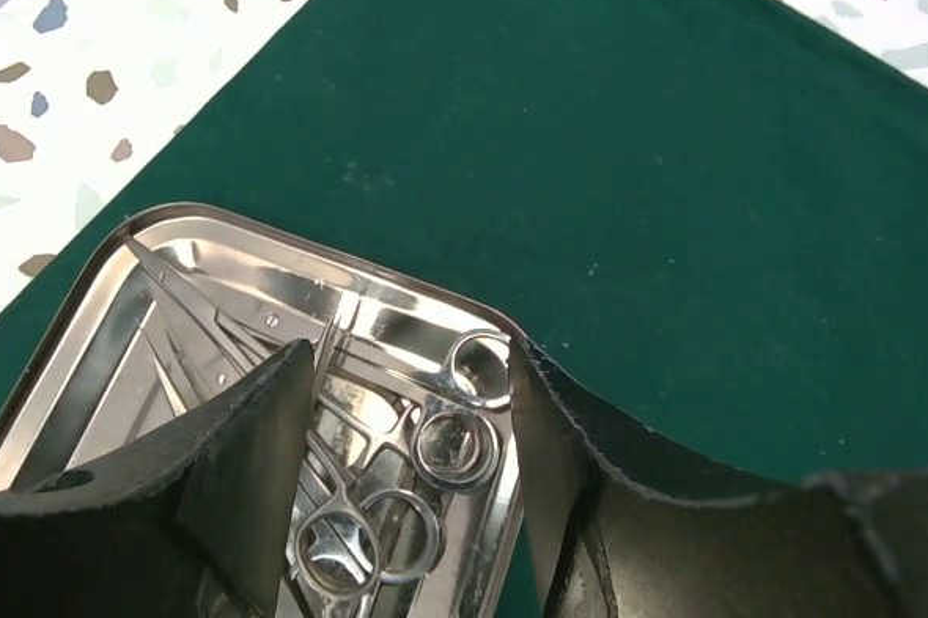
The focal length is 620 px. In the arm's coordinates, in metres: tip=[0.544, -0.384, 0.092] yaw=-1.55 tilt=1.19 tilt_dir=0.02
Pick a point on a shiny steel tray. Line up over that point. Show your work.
Shiny steel tray: at (92, 393)
Where the gripper would land: (416, 381)
Offset right in the image ≈ -0.110 m
Offset up in the image ≈ -0.005 m
Image right, in the arm's axes = (cos(yaw), sin(yaw)) = (cos(-1.55), sin(-1.55)) = (0.021, -1.000)
Image up, in the arm's axes = (-sin(yaw), cos(yaw)) = (1.000, 0.021)
Move = offset right × image right + offset up × image up = -0.110 × (0.021, -1.000) + (-0.005) × (1.000, 0.021) = (-0.007, 0.110) m
Goal = tip + move = (0.544, -0.384) + (-0.007, 0.110) = (0.537, -0.274) m
Length of the move = √((-0.007)² + 0.110²) = 0.110 m
Lined up to begin with (within 0.02 m)? 0.110 ≥ 0.02, so no
